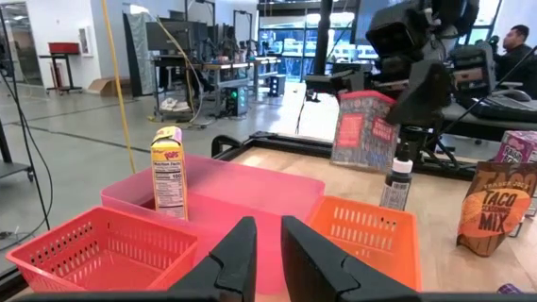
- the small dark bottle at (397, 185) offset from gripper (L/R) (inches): 8.6 to the right
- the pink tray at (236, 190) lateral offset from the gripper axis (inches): 0.5 to the left
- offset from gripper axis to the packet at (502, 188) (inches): 11.8 to the right and 3.2 down
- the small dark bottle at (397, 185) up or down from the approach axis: down
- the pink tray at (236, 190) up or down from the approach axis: down
